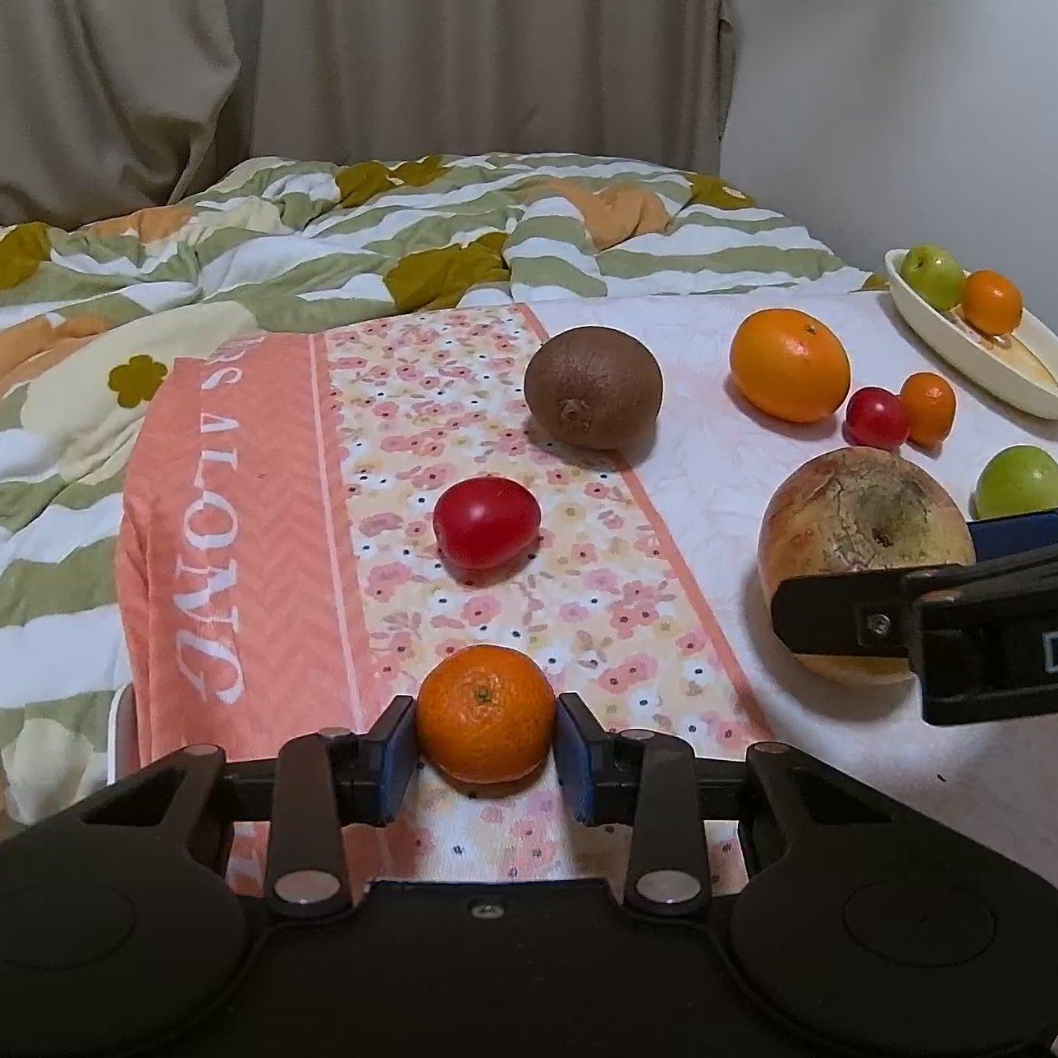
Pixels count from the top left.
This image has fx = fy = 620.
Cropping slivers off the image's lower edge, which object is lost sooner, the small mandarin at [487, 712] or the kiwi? The small mandarin
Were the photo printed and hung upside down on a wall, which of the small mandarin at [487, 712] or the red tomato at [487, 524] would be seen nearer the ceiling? The small mandarin
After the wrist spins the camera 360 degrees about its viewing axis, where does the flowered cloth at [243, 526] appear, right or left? Left
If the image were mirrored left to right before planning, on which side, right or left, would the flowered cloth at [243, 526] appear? Right
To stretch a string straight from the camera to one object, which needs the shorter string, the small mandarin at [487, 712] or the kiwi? The small mandarin
